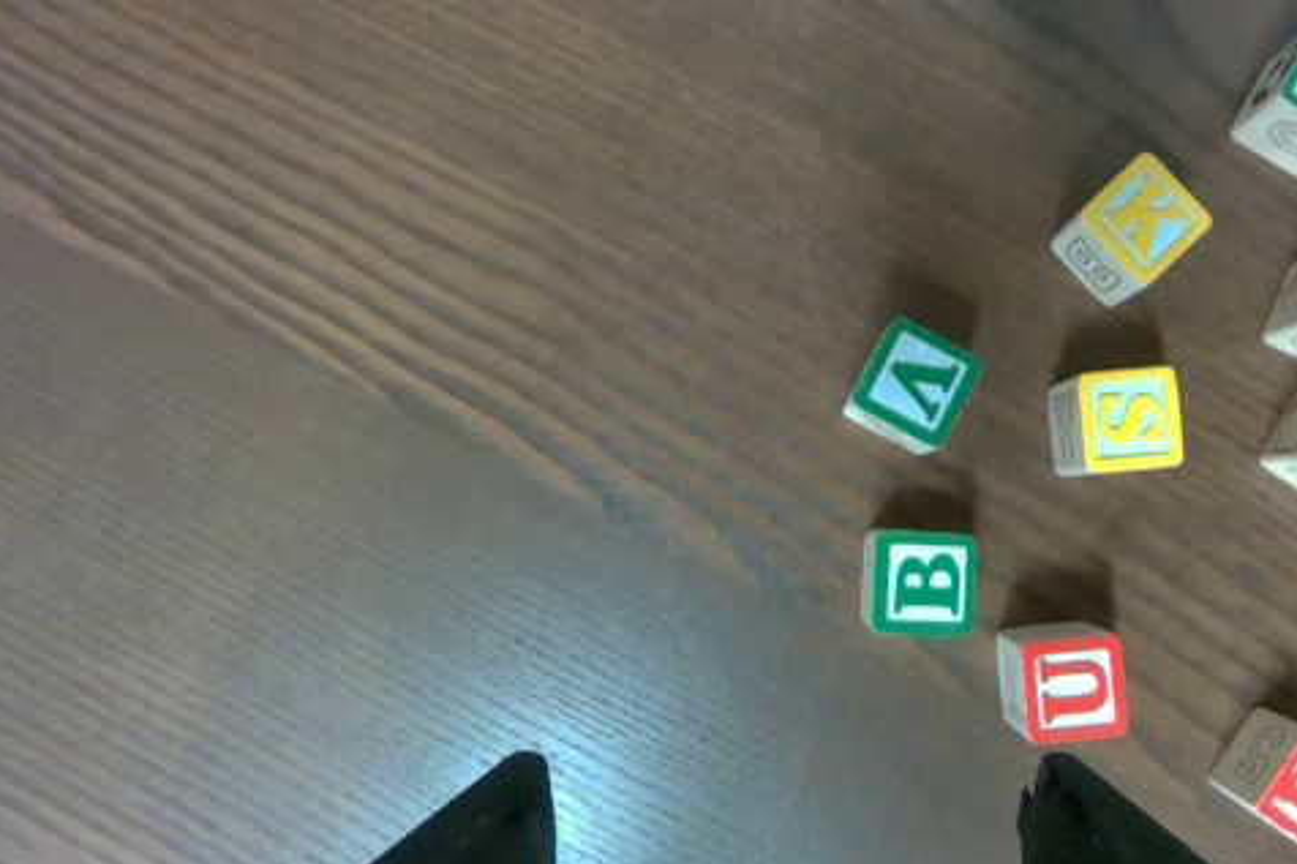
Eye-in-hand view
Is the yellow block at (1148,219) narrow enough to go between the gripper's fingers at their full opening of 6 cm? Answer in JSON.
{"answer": true}

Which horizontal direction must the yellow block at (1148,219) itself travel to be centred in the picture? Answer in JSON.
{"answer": "left"}

